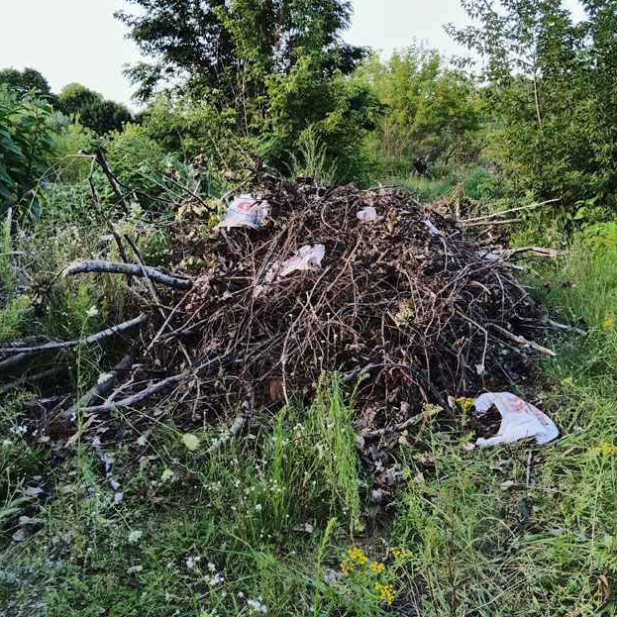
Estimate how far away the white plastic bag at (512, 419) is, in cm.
242.2
